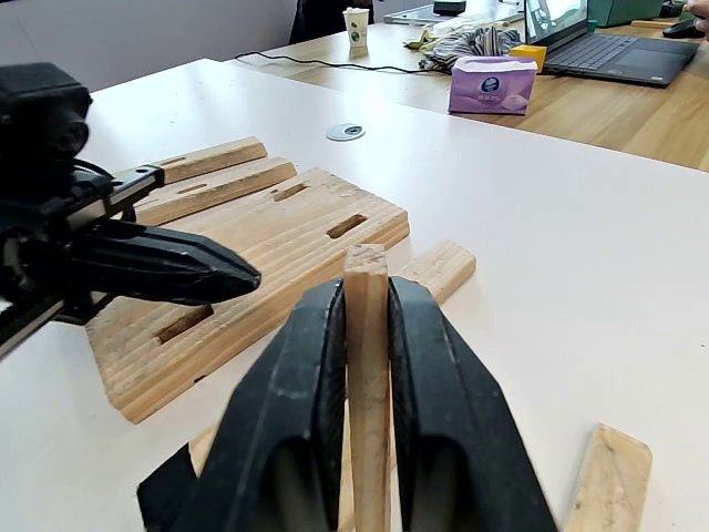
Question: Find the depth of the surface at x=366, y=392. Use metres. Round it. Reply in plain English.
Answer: Relative to the camera, the surface at x=366, y=392 sits at a depth of 0.10 m.

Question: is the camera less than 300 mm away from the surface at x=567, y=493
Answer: yes

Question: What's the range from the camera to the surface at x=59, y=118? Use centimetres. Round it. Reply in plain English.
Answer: The surface at x=59, y=118 has a depth from the camera of 12 cm.

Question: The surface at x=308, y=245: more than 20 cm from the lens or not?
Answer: yes

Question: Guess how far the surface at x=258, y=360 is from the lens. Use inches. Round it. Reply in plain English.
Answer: The estimated depth of the surface at x=258, y=360 from the camera is 3 in.

